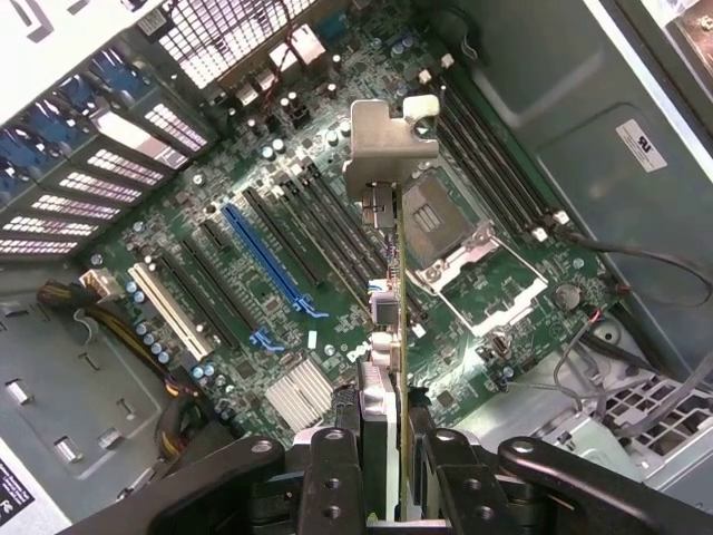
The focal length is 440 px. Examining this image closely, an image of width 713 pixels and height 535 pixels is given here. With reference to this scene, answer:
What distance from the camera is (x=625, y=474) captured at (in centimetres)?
26.5

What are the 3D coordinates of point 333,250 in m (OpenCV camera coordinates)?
(-0.016, -0.017, 0.335)

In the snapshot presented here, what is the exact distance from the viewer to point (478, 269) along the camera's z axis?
1.112 ft

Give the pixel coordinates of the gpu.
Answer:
[386, 323]

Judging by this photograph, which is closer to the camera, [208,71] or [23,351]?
[23,351]

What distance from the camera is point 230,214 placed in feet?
1.08

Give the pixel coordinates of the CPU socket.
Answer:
(446, 222)

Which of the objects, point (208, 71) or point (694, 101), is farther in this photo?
point (208, 71)

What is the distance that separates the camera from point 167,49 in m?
0.24

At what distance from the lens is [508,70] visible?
29.4 cm

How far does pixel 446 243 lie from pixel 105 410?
256 millimetres

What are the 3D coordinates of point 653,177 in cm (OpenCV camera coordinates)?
(16.3, -5.2, 23.7)

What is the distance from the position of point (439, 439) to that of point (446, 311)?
0.23 metres

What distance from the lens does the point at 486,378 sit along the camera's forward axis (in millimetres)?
341

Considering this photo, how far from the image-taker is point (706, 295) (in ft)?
0.84

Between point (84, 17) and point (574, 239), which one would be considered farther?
point (574, 239)

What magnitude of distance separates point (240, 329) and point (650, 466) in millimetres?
293

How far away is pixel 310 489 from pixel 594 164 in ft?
0.90

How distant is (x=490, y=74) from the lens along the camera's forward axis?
1.034 ft
